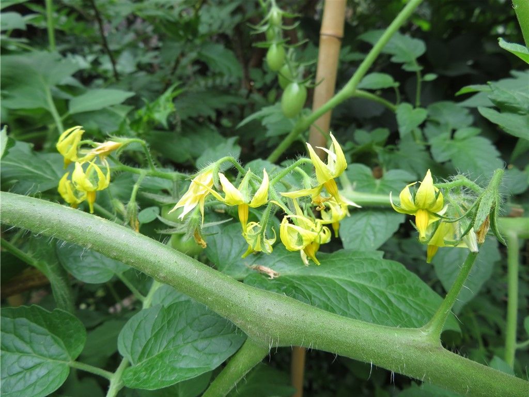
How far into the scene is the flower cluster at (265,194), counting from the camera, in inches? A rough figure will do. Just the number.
8

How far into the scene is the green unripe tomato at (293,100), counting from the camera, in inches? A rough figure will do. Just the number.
13

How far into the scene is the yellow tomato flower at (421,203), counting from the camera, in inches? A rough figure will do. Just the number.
8

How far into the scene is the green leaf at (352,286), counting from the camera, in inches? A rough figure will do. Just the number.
10

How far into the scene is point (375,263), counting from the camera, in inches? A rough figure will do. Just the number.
10

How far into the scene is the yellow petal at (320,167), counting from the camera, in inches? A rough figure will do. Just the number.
8

